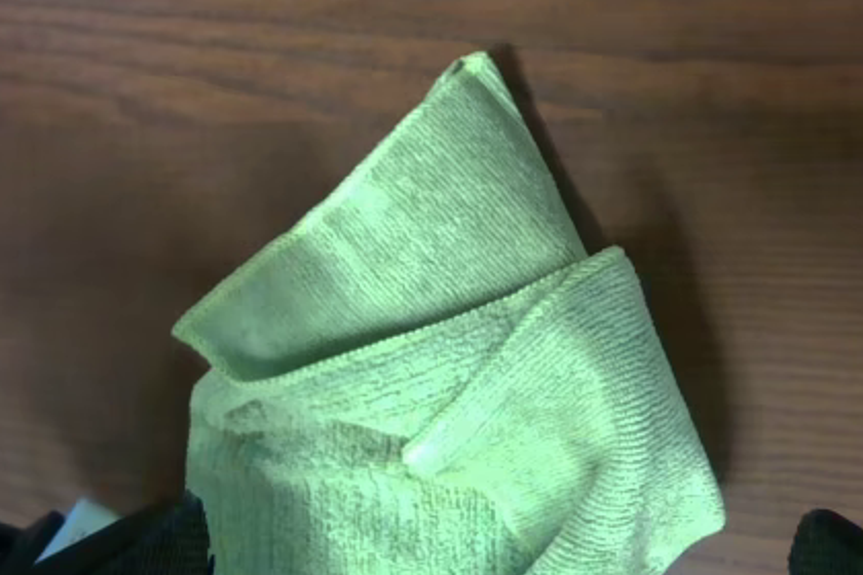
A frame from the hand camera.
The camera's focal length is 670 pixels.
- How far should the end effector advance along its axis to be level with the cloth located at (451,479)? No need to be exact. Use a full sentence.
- The axial distance from the jaws to the cloth located at (451,479) is 12 cm.
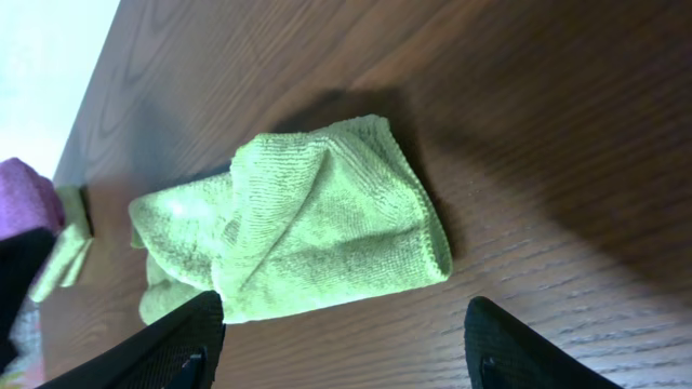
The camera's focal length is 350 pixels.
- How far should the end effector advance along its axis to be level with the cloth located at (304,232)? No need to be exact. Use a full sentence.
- The axial distance from the jaws to the cloth located at (304,232) is 10 cm.
